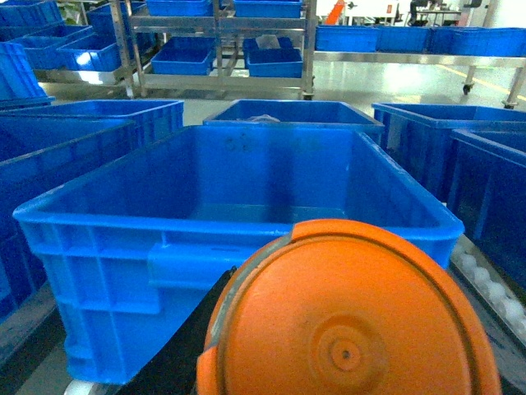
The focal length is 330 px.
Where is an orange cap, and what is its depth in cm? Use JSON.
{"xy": [339, 309], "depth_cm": 7.3}
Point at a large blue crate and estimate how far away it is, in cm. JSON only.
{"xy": [134, 239], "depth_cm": 22.8}
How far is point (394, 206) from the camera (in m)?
0.330
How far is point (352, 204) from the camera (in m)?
0.558
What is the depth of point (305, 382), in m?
0.069
